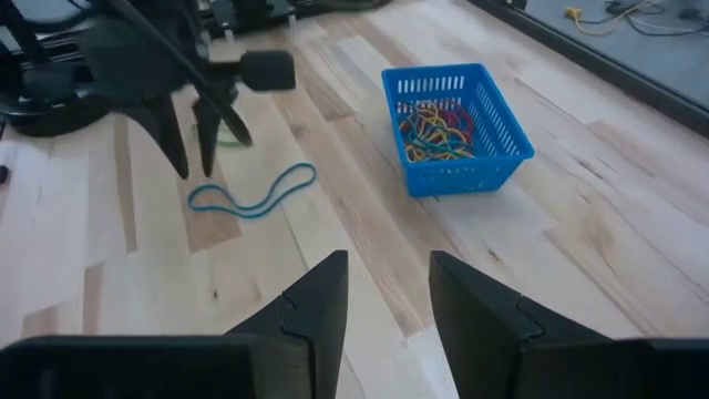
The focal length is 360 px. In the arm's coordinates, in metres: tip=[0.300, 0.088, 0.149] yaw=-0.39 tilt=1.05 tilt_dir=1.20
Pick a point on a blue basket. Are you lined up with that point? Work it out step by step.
Blue basket: pixel (447, 84)
Where the gripper would land if lowered vertically: (378, 390)
Error right in the image ≈ 0.086 m
Error up in the image ≈ 0.306 m
Image right, in the arm's axes = (cos(yaw), sin(yaw)) = (cos(-0.39), sin(-0.39)) = (0.925, -0.380)
Image up, in the arm's axes = (-sin(yaw), cos(yaw)) = (0.380, 0.925)
Move = error right × image right + error up × image up = 0.086 × (0.925, -0.380) + 0.306 × (0.380, 0.925) = (0.196, 0.250) m
New position = tip + move = (0.300, 0.088) + (0.196, 0.250) = (0.496, 0.338) m
Distance to move = √(0.196² + 0.250²) = 0.318 m
Lined up (within 0.02 m)? 0.318 ≥ 0.02, so no
